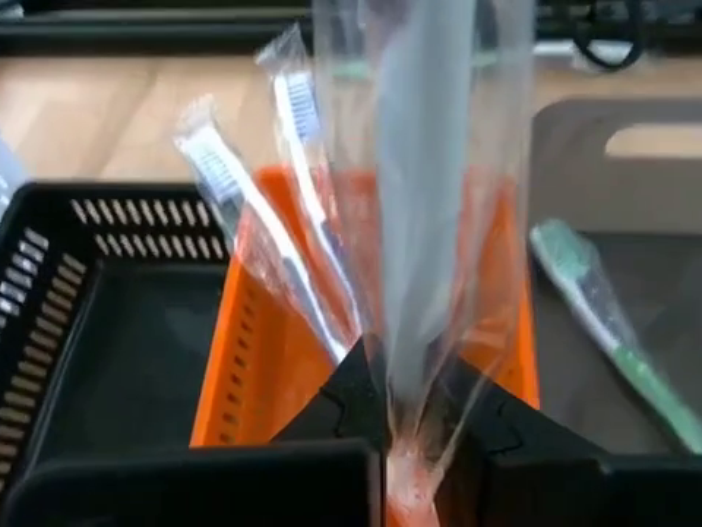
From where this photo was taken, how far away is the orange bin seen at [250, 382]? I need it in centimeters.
I'd say 18.9 cm.

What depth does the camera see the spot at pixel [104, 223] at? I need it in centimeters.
It's about 23.1 cm away.

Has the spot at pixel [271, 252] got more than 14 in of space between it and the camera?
no

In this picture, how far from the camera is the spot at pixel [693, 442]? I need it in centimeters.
Maybe 18.1 cm.

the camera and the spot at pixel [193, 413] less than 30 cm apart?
yes

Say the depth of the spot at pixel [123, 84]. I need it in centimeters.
32.9 cm or so.

